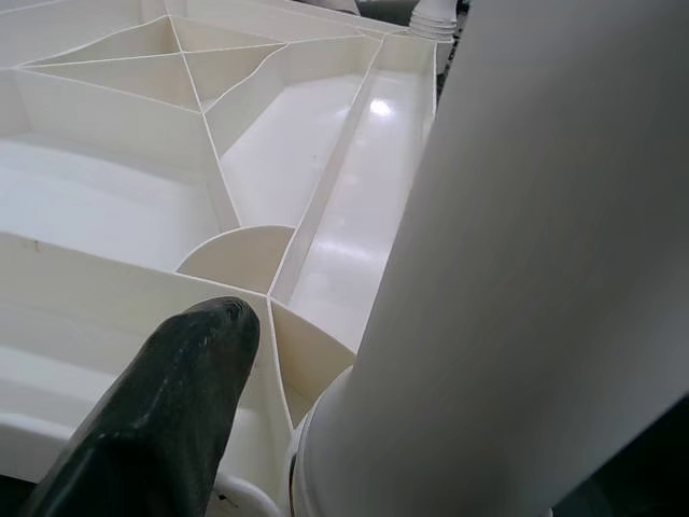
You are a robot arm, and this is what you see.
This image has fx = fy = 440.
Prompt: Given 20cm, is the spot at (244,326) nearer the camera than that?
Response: Yes

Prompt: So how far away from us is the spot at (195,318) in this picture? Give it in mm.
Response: 78

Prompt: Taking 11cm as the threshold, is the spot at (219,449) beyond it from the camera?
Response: No

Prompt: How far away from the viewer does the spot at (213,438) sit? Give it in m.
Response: 0.075

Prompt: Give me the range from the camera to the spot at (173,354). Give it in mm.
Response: 65

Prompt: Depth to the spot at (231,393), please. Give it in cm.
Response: 8.3

